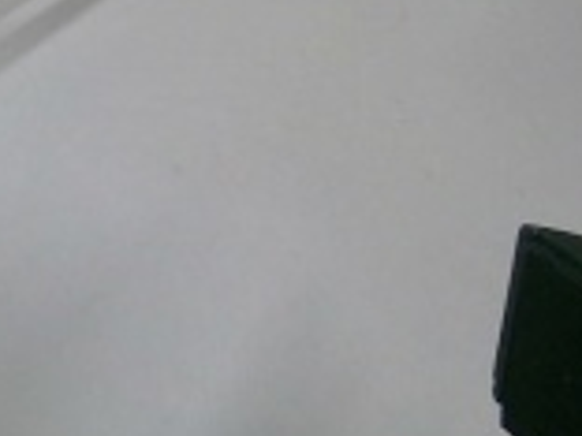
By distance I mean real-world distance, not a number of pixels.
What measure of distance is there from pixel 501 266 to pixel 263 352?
0.229 feet

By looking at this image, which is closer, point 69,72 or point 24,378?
point 24,378

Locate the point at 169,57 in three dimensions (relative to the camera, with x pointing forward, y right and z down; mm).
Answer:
(240, -37, -48)

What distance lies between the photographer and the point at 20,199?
18.9 centimetres

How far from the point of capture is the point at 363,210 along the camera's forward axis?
0.710 feet

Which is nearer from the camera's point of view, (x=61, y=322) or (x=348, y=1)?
(x=61, y=322)

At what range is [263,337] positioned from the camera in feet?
0.593

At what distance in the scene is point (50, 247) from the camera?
18.1 centimetres

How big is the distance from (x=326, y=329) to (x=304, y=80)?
3.54 inches

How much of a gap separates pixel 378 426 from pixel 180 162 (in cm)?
8.3

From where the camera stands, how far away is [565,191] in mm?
241

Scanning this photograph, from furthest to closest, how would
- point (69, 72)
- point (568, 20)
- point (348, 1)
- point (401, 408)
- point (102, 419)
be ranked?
point (568, 20)
point (348, 1)
point (69, 72)
point (401, 408)
point (102, 419)

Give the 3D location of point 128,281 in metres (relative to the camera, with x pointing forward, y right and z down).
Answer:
(0.181, -0.037, 0.014)

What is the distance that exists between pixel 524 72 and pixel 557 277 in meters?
0.199

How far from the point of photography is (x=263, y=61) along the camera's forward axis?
0.817ft

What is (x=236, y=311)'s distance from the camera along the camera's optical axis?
183 mm

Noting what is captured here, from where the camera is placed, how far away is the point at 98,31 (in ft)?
0.789

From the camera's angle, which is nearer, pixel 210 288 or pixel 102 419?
pixel 102 419

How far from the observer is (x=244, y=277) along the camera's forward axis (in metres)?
0.191

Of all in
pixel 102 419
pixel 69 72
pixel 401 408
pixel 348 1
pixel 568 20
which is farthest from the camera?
pixel 568 20

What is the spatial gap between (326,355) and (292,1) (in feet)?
0.454

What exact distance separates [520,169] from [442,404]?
0.087 meters

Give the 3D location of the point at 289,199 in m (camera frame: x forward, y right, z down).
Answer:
(0.212, -0.001, -0.005)
